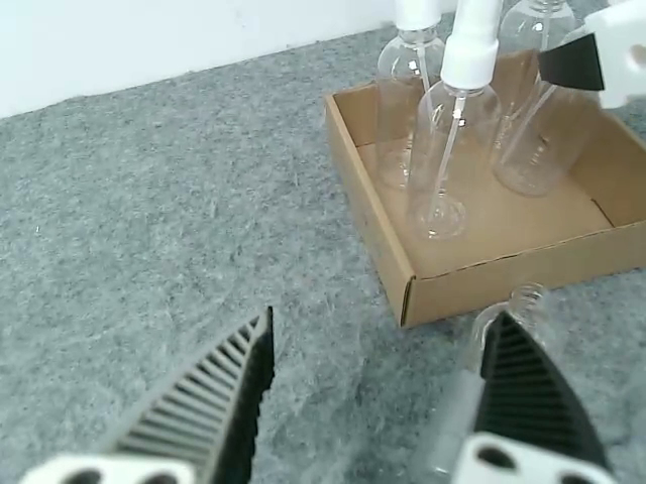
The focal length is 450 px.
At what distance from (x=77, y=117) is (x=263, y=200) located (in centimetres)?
22.5

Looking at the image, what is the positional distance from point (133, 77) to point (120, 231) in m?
0.225

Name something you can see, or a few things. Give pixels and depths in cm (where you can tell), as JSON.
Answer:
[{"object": "cardboard box", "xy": [454, 285], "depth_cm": 25.0}, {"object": "uncapped bottle", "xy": [454, 415]}, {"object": "grey desk", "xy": [183, 223], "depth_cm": 34.7}]

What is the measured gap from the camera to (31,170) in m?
0.400

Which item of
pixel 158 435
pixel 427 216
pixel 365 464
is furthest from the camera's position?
pixel 427 216

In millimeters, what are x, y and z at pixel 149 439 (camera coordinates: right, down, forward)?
(-30, 34, 79)

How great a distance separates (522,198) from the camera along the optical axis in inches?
13.07

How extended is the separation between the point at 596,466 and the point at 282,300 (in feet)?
0.759

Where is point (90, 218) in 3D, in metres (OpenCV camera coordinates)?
(-0.183, -0.022, 0.361)

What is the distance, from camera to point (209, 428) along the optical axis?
84mm

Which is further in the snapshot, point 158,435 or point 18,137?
point 18,137

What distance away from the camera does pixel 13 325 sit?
1.001 feet

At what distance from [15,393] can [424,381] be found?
0.241 m

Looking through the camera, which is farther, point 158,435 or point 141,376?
point 141,376

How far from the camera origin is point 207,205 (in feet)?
1.166

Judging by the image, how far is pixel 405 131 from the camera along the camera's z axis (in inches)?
12.32

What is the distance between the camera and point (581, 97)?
0.272 m

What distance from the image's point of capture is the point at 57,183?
1.273ft
